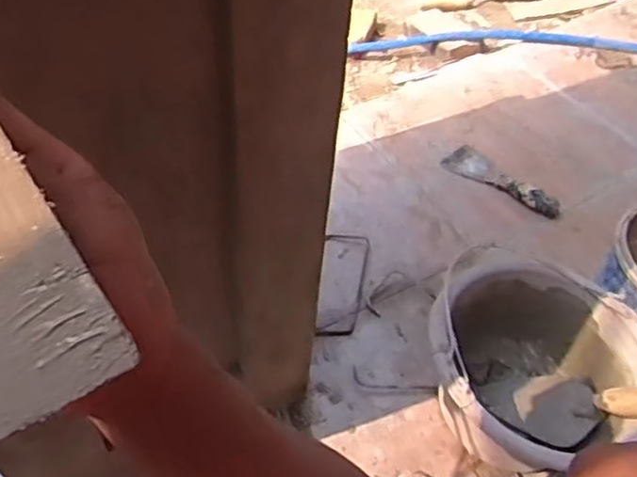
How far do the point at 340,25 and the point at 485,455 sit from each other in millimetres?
566

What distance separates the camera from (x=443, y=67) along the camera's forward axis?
134.3 cm

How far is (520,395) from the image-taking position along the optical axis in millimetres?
844

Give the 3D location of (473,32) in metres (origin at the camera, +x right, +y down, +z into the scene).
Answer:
(0.304, -0.417, 1.378)

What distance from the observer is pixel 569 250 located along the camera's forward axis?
3.429 ft

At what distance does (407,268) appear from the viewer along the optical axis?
102.4cm

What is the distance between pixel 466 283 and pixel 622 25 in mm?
817

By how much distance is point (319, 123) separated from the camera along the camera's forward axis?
517mm

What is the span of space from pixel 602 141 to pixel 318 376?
646 millimetres

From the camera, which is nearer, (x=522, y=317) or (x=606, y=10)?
(x=522, y=317)

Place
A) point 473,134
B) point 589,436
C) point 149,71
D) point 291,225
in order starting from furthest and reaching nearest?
point 473,134, point 589,436, point 291,225, point 149,71

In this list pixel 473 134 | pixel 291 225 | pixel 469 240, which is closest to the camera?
pixel 291 225

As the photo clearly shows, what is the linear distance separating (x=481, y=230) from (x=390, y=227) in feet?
0.443

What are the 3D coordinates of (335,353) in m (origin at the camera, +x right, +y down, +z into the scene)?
(0.019, 0.154, 0.921)

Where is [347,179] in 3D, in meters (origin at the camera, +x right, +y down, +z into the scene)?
(0.043, -0.100, 1.121)

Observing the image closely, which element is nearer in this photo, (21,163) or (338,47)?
(21,163)

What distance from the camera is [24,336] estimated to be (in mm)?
174

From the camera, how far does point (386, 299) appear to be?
0.975 meters

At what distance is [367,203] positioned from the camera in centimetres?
107.9

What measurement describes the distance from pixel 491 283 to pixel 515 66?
2.003ft

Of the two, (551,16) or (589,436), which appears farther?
(551,16)

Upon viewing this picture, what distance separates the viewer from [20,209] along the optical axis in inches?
6.70
